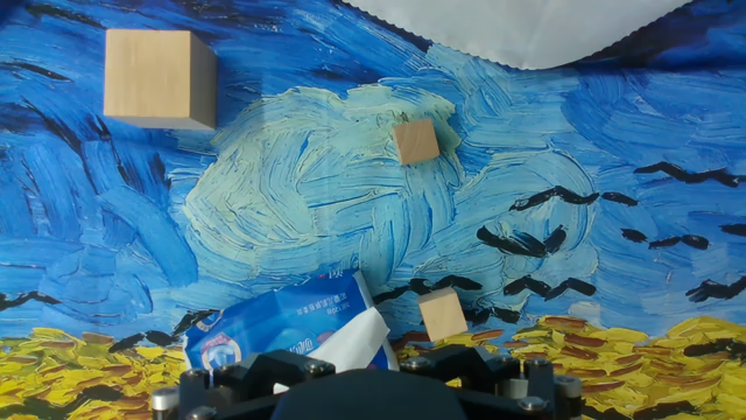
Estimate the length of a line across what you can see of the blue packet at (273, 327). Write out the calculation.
Actual size ≈ 14.0 cm
Edge pixels: (185, 359), (369, 294)
Apparent size = √((369 − 185)² + (359 − 294)²) = 195 px
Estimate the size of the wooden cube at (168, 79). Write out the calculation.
Actual size ≈ 7.8 cm
Edge pixels: (105, 78), (216, 80)
Apparent size = √((216 − 105)² + (80 − 78)²) = 111 px
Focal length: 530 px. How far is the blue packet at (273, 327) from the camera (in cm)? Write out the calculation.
Distance from the camera = focal length × actual size / apparent size = 530 × 14.0 / 195 = 38.1 cm
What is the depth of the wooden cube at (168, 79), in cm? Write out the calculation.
Distance from the camera = focal length × actual size / apparent size = 530 × 7.8 / 111 = 37.2 cm
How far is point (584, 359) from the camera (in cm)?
42.7
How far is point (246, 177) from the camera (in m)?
0.421
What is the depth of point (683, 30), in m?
0.428
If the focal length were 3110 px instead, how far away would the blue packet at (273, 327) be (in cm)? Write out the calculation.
Distance from the camera = focal length × actual size / apparent size = 3110 × 14.0 / 195 = 223.3 cm
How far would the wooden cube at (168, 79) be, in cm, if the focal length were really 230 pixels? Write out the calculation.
Distance from the camera = focal length × actual size / apparent size = 230 × 7.8 / 111 = 16.2 cm
